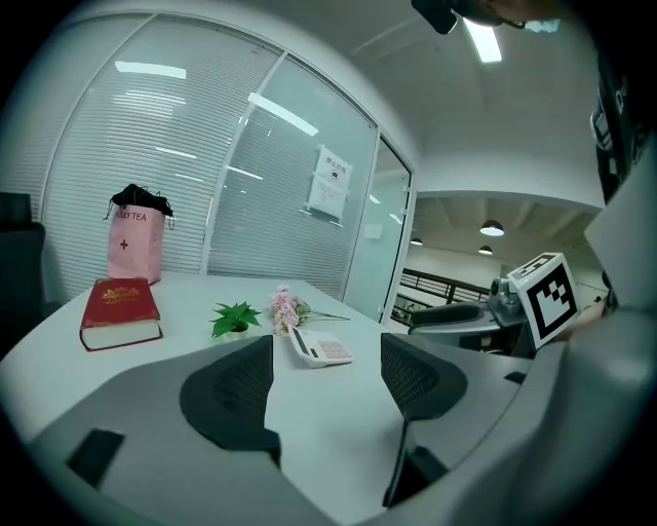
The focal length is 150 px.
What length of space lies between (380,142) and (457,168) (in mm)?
1374

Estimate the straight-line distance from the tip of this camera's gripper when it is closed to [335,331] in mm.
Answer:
406

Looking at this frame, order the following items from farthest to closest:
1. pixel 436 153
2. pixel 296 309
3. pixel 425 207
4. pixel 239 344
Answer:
1. pixel 425 207
2. pixel 436 153
3. pixel 296 309
4. pixel 239 344

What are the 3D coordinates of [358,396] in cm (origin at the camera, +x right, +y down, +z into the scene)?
(5.8, 25.2, 23.6)

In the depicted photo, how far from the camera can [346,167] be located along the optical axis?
1176 mm

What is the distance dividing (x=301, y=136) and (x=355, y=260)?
1123 mm

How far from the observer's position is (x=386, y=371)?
7.9 cm

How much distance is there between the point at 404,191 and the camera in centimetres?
206.9

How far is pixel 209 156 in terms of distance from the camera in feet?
1.956

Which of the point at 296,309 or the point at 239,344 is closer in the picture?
the point at 239,344

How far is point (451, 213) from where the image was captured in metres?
3.097

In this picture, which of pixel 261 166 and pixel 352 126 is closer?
pixel 261 166

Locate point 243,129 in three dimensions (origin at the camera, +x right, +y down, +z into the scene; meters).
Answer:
(-0.482, -0.762, 0.666)

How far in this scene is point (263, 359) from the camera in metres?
0.073

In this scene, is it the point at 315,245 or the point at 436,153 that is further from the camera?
the point at 436,153

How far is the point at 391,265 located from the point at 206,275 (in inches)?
82.94

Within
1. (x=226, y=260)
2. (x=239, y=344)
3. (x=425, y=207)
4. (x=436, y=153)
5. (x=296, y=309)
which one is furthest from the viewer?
(x=425, y=207)

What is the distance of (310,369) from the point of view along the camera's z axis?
291 mm

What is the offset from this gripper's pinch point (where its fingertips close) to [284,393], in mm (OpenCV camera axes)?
(-82, 173, 105)

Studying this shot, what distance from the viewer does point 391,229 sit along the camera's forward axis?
6.535 feet

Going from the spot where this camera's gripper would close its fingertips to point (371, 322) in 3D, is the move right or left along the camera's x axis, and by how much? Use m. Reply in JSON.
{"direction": "right", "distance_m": 0.171}

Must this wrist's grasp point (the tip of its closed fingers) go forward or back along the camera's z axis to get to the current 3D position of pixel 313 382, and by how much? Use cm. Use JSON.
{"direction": "forward", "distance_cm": 14.5}

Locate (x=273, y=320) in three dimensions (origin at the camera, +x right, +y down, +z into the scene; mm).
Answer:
(-173, 185, 464)

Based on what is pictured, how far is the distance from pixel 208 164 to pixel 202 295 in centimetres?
65.6

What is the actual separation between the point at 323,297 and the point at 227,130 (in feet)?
3.505

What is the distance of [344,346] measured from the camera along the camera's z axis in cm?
38.3

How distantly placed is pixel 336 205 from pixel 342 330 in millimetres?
966
